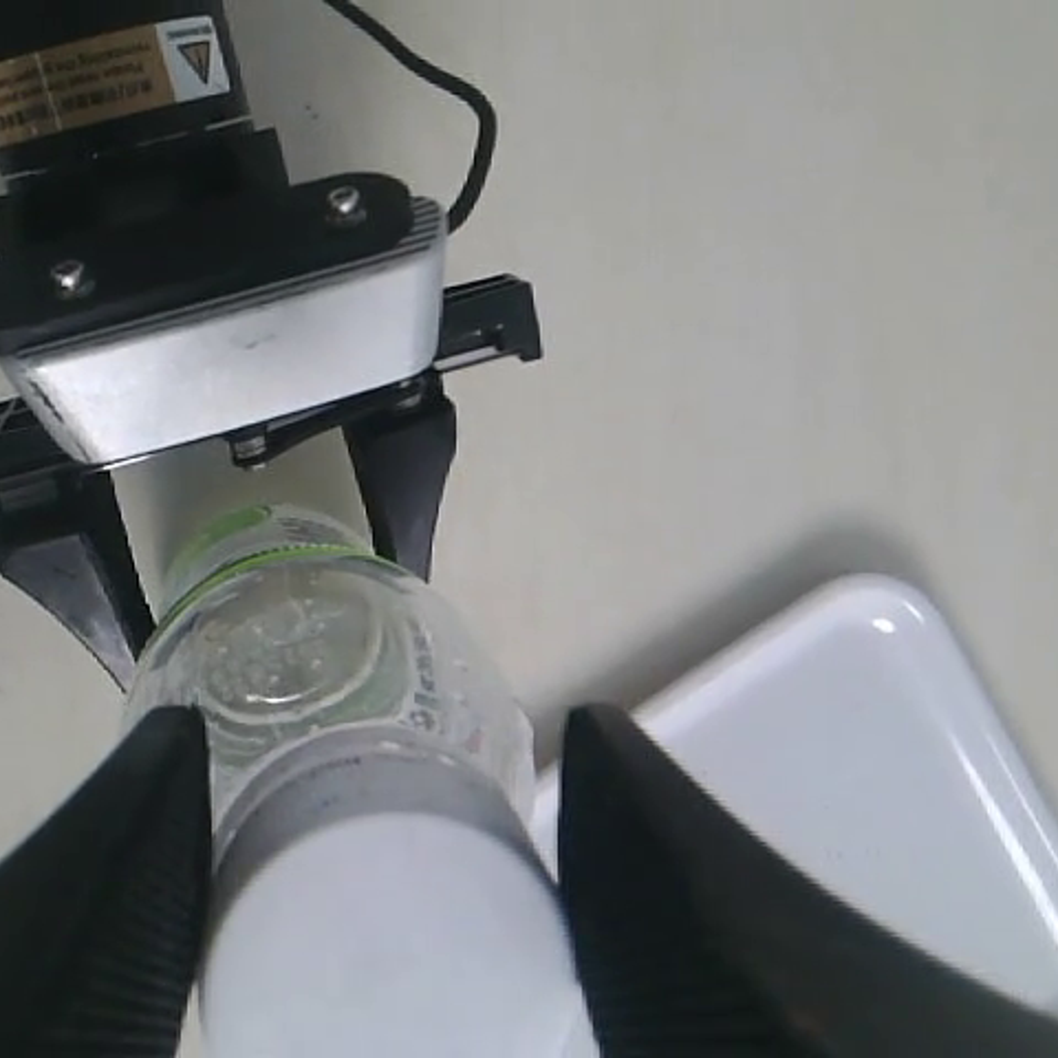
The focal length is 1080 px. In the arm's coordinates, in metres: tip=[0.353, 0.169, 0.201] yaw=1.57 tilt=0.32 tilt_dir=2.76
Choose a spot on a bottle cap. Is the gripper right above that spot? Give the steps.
Bottle cap: pixel (380, 924)
Going straight down, the gripper lands at: (389, 790)
Offset right in the picture: about -0.004 m
Offset up in the picture: about -0.004 m
Picture right, in the arm's axes = (cos(yaw), sin(yaw)) = (cos(1.57), sin(1.57)) = (0.001, 1.000)
Picture up, in the arm's axes = (-sin(yaw), cos(yaw)) = (-1.000, 0.001)
Move = offset right * picture right + offset up * picture up = -0.004 * (0.001, 1.000) + (-0.004) * (-1.000, 0.001) = (0.004, -0.004) m
New position = tip + move = (0.353, 0.169) + (0.004, -0.004) = (0.357, 0.165) m
Distance to move = sqrt(0.004^2 + (-0.004)^2) = 0.006 m
Lined up (within 0.02 m)? 0.006 < 0.02, so yes
